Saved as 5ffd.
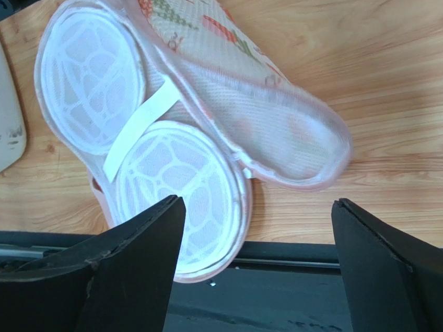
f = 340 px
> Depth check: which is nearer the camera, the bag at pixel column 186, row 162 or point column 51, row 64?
the bag at pixel column 186, row 162
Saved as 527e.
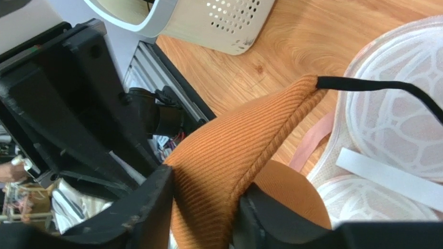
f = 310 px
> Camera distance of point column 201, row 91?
60.5 cm
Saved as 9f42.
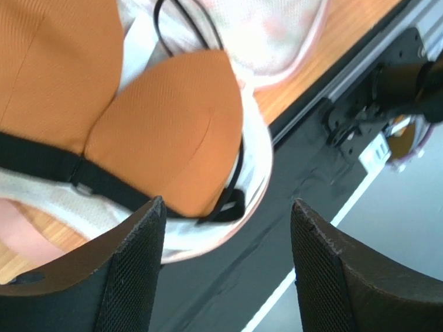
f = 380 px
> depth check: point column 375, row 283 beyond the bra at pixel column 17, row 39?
no
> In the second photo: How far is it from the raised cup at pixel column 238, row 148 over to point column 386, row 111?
29.0 cm
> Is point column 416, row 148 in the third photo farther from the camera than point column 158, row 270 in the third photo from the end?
yes
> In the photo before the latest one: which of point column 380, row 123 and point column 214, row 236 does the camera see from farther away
point column 380, row 123
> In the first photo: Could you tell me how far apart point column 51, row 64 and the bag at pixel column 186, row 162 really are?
20.0 cm
